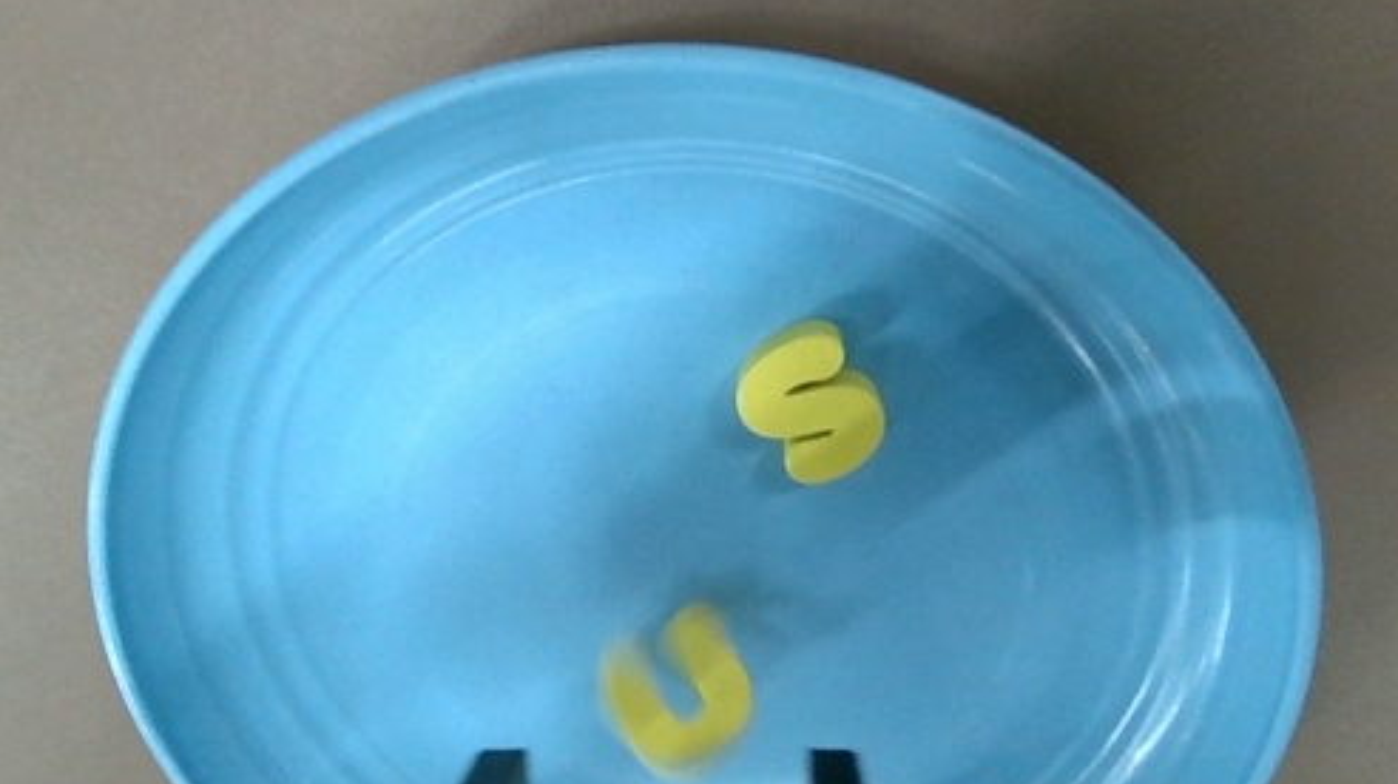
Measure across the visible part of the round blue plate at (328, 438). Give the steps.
Physical span ~ 19.0 cm
Edge pixels: (145, 742), (1245, 334)
Span in pixels = sqrt((1245 - 145)**2 + (742 - 334)**2) = 1173 px
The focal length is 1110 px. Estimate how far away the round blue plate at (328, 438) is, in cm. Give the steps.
Distance = focal length * physical span / span in pixels = 1110 * 19.0 / 1173 = 18.0 cm
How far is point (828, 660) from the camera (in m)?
0.198
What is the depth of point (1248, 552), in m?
0.170
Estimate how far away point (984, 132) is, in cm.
14.0
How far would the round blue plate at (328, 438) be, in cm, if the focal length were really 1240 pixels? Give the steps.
Distance = focal length * physical span / span in pixels = 1240 * 19.0 / 1173 = 20.1 cm
